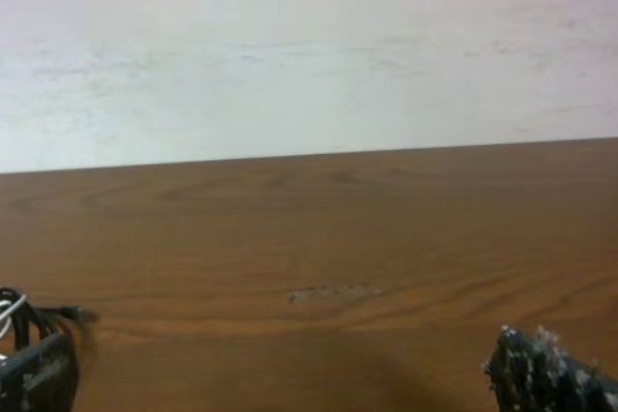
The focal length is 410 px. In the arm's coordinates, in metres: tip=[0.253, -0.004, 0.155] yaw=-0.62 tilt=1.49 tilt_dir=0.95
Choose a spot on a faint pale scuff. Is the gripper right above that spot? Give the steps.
Faint pale scuff: at (333, 295)
Spot straight below the gripper: below the picture
Error right in the picture: about 0.037 m
Error up in the picture: about 0.217 m
Picture right, in the arm's axes = (cos(yaw), sin(yaw)) = (cos(-0.62), sin(-0.62)) = (0.814, -0.581)
Picture up, in the arm's axes = (-sin(yaw), cos(yaw)) = (0.581, 0.814)
Move = error right * picture right + error up * picture up = 0.037 * (0.814, -0.581) + 0.217 * (0.581, 0.814) = (0.156, 0.155) m
Target = tip + move = (0.253, -0.004) + (0.156, 0.155) = (0.409, 0.151) m
Distance to move = sqrt(0.156^2 + 0.155^2) = 0.220 m
Lined up (within 0.02 m)? 0.220 >= 0.02, so no
